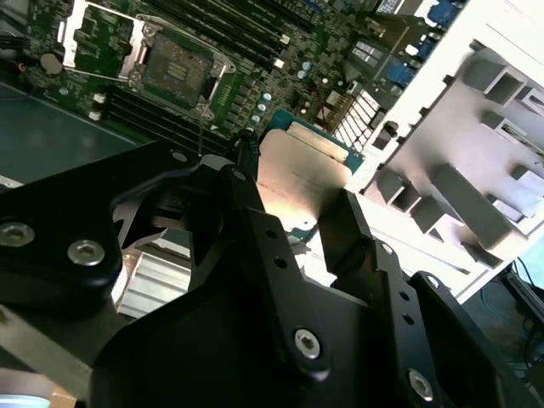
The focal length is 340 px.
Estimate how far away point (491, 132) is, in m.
0.386
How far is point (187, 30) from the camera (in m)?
0.319
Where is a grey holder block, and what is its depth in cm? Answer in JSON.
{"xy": [495, 233], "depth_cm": 29.8}
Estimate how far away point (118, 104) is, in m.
0.354
